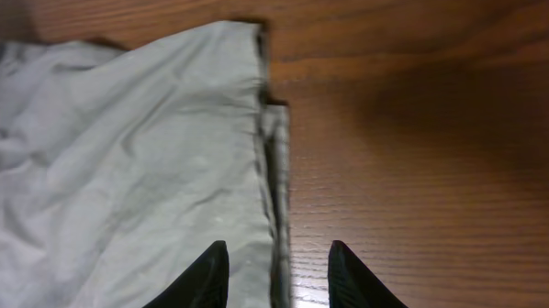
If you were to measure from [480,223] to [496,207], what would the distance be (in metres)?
0.013

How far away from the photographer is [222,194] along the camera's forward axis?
0.232 metres

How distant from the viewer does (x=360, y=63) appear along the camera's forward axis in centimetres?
20.7

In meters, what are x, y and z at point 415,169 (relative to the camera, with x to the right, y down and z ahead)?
(0.093, 0.010, 0.194)

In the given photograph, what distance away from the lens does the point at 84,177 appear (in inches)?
10.68

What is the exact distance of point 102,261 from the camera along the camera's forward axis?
0.858ft

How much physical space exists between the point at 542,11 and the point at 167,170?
279mm

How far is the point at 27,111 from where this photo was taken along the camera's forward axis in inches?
11.64

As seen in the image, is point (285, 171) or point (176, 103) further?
point (176, 103)

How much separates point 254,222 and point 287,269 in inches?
1.62

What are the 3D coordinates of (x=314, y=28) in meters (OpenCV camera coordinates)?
(0.029, -0.092, 0.218)

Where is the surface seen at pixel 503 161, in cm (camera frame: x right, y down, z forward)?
(14.1, 0.5, 18.0)

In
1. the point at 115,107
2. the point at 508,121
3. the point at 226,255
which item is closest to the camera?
the point at 226,255

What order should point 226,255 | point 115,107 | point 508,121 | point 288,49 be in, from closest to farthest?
point 226,255 → point 508,121 → point 288,49 → point 115,107

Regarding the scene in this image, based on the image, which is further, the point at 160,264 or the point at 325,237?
the point at 160,264

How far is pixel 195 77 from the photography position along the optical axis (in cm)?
24.4

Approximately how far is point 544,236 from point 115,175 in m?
0.314

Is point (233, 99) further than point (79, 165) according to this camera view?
No

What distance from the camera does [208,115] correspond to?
23.9 cm

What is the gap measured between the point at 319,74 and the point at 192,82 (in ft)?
0.339

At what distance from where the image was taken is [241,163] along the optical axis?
229mm

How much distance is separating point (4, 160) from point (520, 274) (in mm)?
443

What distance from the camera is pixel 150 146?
0.253 metres
